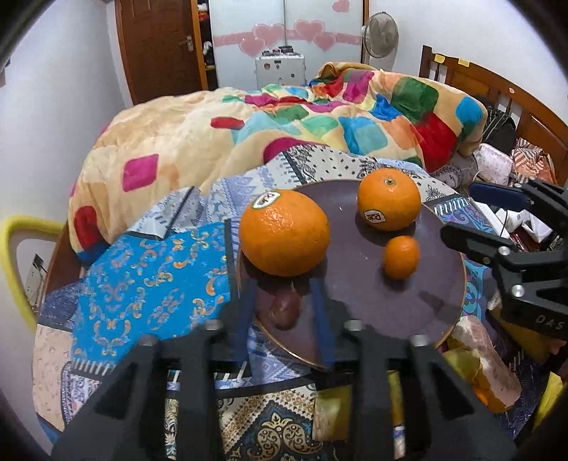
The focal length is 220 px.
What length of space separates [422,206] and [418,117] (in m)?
0.487

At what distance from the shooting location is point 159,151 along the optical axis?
0.391m

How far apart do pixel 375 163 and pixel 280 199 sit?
236mm

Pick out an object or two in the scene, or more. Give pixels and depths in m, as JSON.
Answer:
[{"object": "round dark-brown plate", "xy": [436, 304], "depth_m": 0.130}, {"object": "small dark reddish-purple fruit", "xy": [284, 312], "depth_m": 0.134}, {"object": "medium stickered orange", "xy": [388, 199], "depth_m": 0.166}, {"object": "bright patchwork quilt", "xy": [319, 120], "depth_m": 0.467}, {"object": "patterned blue patchwork cloth", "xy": [149, 269], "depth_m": 0.181}]

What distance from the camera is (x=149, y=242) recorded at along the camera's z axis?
0.260 meters

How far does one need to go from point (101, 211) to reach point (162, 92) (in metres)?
2.188

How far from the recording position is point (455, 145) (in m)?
0.415

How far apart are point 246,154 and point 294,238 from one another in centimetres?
26.4

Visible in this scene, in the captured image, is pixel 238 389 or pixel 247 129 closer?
pixel 238 389

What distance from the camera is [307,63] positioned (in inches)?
59.16

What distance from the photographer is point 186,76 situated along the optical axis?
5.614 ft

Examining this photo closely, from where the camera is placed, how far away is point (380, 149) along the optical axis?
43.3 centimetres

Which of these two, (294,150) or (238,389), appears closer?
(238,389)

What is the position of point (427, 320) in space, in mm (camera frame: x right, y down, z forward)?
(103, 66, 123)

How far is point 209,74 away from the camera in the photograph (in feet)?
4.687

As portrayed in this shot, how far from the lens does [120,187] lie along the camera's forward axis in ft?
1.186

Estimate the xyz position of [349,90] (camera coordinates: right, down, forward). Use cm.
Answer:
(24.8, -53.3, 69.4)

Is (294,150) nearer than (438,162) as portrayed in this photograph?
Yes
